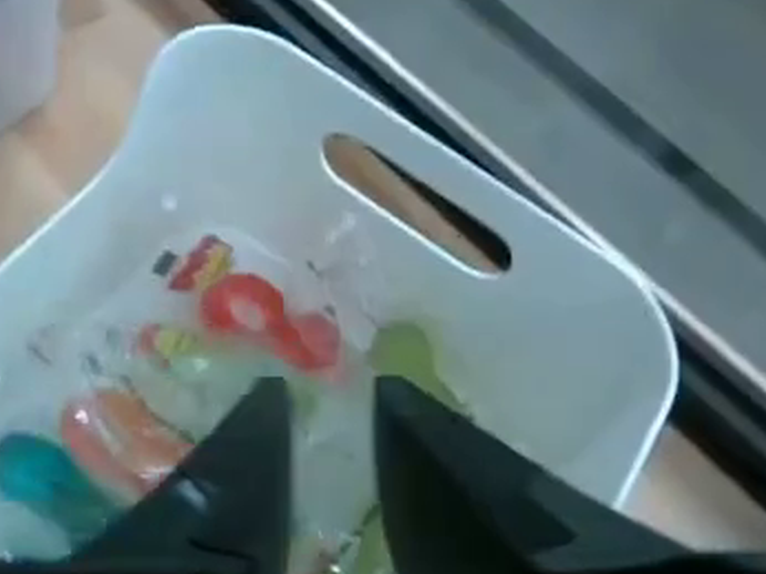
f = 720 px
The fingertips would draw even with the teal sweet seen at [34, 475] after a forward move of 0.061 metres.
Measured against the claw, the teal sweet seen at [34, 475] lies left.
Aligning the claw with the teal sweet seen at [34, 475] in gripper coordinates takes 0.074 metres left and 0.054 metres down.
